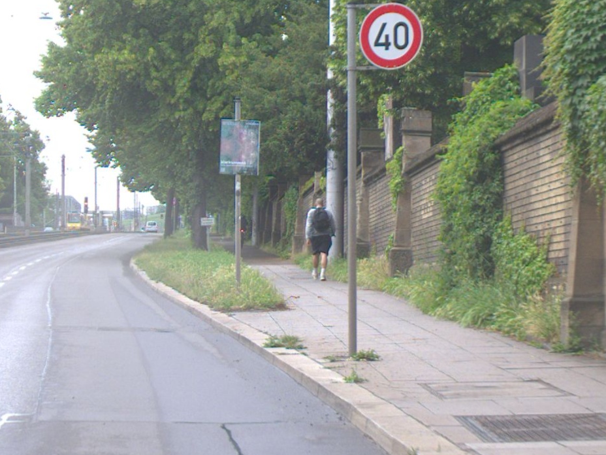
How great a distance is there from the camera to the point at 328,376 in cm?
1782

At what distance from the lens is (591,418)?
1388 centimetres

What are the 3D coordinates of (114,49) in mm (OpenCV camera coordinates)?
(-6705, -6306, 79474)

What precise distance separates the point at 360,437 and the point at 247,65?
6218cm

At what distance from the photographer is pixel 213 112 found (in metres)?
77.1

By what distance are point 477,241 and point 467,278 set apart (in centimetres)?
68

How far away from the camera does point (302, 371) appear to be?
64.3 ft

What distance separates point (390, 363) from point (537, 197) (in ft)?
23.0

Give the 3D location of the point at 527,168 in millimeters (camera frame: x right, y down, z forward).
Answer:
(2671, -702, 26800)

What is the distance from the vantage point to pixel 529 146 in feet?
87.5

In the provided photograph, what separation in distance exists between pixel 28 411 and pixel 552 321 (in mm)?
7969

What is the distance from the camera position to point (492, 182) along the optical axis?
2755 cm

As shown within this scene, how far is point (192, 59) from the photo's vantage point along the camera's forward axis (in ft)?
256

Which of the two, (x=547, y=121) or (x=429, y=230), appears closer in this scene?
(x=547, y=121)

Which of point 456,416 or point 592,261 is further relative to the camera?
point 592,261

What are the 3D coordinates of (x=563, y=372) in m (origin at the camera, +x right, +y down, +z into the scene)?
(2.04, 1.13, 17.66)

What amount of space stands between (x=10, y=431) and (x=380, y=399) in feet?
8.91

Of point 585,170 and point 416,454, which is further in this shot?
point 585,170

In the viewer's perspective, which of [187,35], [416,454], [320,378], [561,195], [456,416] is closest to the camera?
[416,454]

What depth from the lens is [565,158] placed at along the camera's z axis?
2392 centimetres

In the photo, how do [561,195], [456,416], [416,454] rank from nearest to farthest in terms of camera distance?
[416,454], [456,416], [561,195]

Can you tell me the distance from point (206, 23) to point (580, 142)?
2234 inches

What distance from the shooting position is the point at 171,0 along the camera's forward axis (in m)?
77.5
